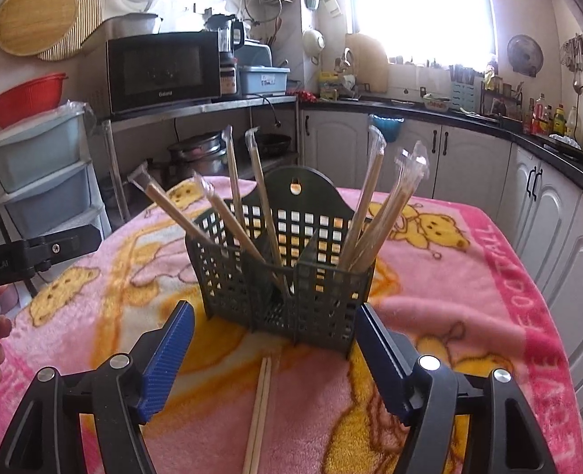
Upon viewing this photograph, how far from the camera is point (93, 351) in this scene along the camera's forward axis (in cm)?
24.2

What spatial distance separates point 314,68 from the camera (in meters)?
1.765

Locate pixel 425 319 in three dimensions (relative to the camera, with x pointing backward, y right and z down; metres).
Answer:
(-0.284, 0.157, 0.095)

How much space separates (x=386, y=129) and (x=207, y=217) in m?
1.290

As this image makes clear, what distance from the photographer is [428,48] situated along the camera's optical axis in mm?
1468

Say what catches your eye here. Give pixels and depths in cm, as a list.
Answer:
- microwave (162,71): 69.9 cm
- dark green slotted utensil basket (312,314): 24.9 cm
- pink bear blanket (478,346): 24.4 cm

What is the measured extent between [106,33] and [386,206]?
0.981 meters

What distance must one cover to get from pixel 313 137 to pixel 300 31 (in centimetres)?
81.7

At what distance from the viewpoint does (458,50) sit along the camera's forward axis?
136.2 cm

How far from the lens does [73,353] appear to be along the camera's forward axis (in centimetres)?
23.4

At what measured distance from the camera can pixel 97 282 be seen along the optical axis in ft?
1.163

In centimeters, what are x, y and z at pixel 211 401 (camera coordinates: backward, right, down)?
(-21.1, -7.1, 15.1)

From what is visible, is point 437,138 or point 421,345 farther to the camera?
point 437,138

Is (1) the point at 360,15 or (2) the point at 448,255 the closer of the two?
(2) the point at 448,255

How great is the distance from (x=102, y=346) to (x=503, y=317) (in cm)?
50.8

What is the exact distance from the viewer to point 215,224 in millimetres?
293

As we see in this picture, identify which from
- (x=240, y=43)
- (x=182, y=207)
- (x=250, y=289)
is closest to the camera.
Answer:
(x=250, y=289)

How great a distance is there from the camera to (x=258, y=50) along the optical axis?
4.550 ft
